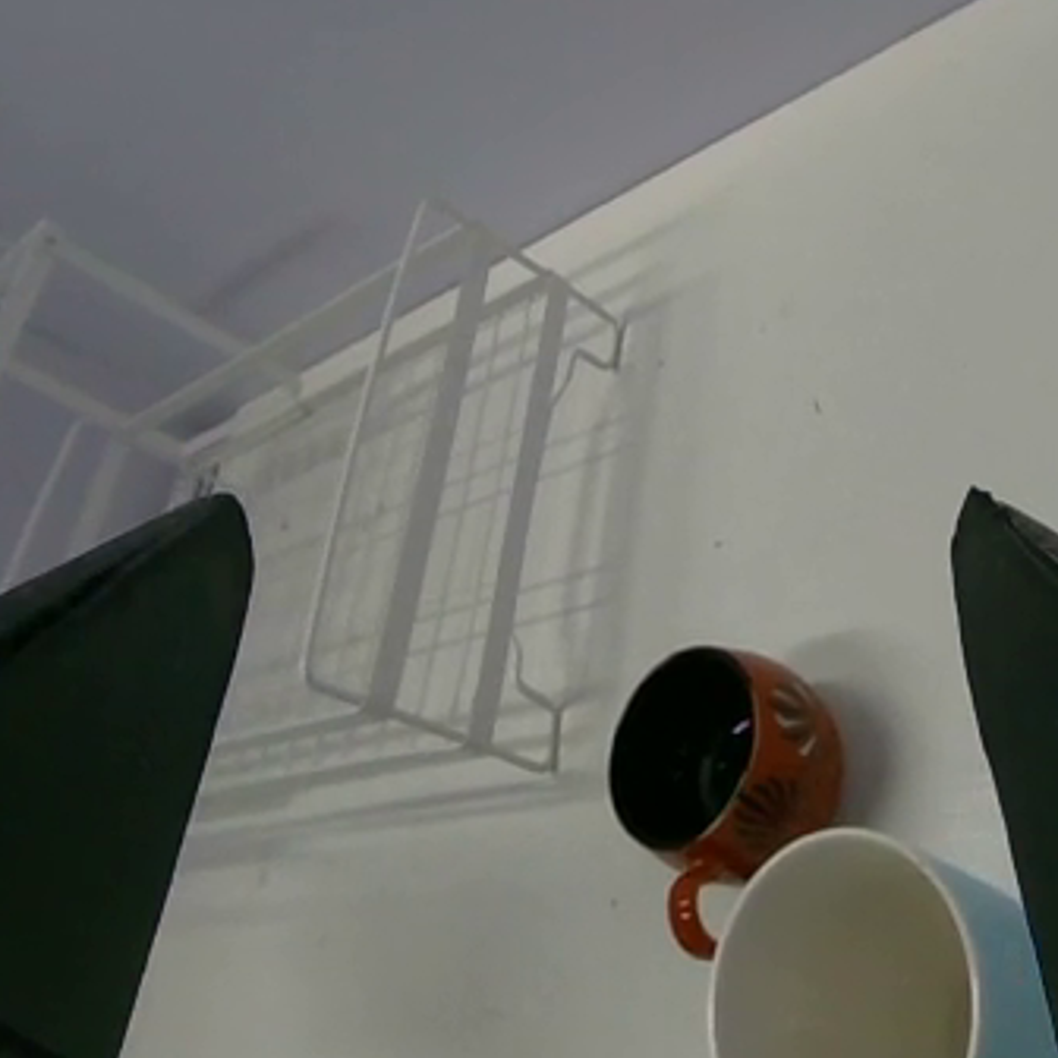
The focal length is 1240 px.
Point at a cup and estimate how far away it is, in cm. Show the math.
Pixel: (744, 798)
Opposite edges: (651, 848), (799, 681)
Size in pixels = √((799 − 651)² + (848 − 681)²) = 223 px
Real size ≈ 8.0 cm
Depth = focal length × real size ÷ size in pixels = 1240 × 8.0 ÷ 223 = 44.5 cm
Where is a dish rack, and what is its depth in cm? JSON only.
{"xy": [414, 584], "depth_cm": 55.5}
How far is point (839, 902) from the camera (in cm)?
33.8
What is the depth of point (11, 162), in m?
0.80
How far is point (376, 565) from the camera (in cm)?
76.2
